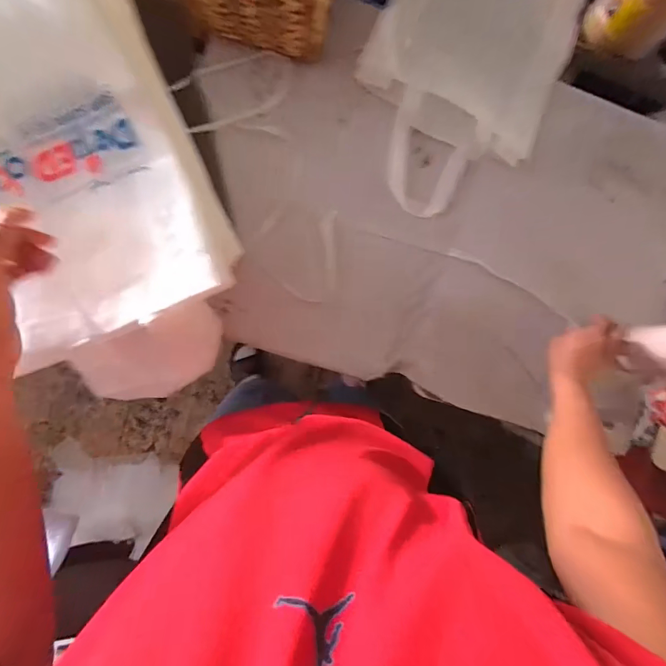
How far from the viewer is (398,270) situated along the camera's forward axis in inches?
25.90

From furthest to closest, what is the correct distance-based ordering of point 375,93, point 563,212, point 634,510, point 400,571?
point 563,212 → point 375,93 → point 634,510 → point 400,571

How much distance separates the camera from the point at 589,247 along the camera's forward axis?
679 mm

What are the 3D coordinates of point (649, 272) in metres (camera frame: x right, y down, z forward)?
(0.535, -0.103, 0.674)

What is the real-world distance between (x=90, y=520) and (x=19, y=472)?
121.3cm

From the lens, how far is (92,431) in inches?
50.25

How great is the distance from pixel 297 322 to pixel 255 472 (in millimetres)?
331

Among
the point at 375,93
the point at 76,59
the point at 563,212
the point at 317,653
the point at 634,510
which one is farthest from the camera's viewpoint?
the point at 563,212

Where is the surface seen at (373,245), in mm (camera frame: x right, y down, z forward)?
(66, -144, 646)

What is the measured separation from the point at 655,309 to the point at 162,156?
31.40 inches

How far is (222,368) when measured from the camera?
52.51 inches

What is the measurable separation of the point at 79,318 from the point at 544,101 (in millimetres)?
735

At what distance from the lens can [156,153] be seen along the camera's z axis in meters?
0.442

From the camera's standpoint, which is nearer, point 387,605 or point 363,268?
point 387,605

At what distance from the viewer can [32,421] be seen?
134.2 cm

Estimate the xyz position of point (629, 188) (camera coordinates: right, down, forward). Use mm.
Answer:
(494, -241, 667)

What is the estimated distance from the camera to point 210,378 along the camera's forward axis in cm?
135.1

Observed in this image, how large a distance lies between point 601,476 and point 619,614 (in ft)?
0.542

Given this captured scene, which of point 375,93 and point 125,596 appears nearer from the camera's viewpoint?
point 125,596

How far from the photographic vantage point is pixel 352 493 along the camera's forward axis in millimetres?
293

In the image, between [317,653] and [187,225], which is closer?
[317,653]

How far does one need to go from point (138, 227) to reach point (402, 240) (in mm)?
391

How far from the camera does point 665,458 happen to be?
697mm
